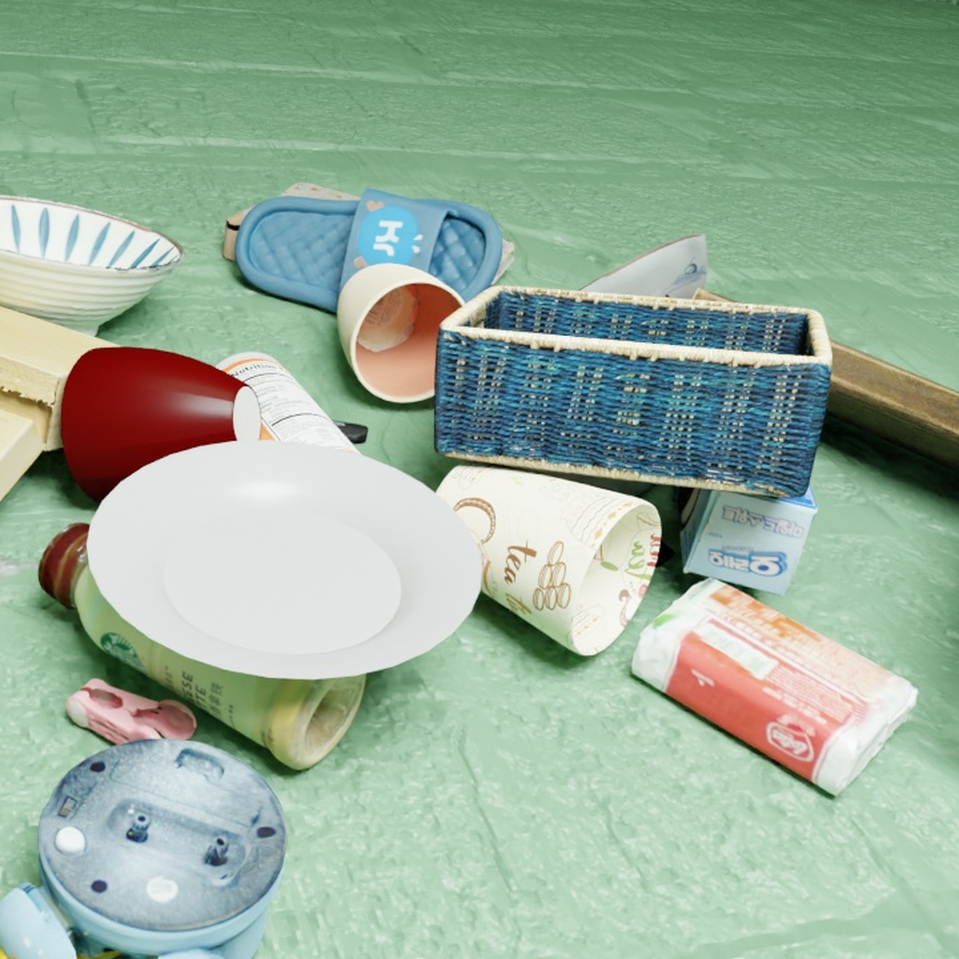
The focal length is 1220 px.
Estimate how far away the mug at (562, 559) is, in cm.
63.7
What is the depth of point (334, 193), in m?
1.006
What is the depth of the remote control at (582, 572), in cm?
68.2
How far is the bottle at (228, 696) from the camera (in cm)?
55.9
